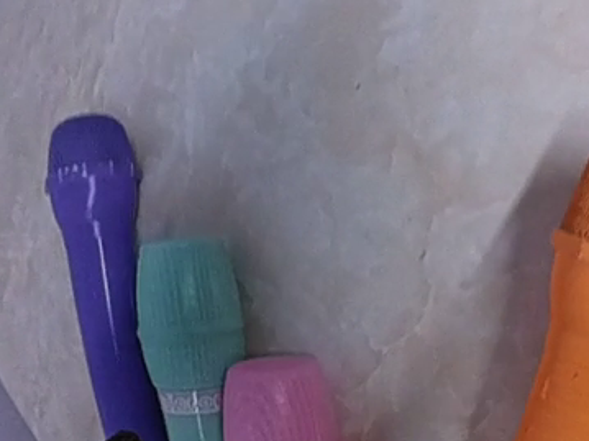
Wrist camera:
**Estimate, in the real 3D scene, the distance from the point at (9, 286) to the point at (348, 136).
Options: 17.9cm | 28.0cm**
28.0cm

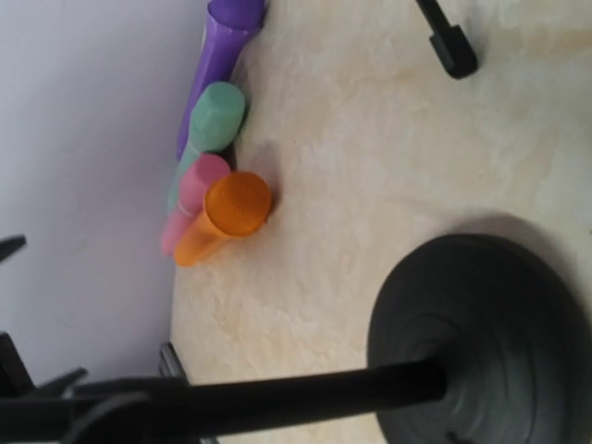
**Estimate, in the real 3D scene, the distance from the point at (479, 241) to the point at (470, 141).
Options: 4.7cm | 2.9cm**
4.7cm

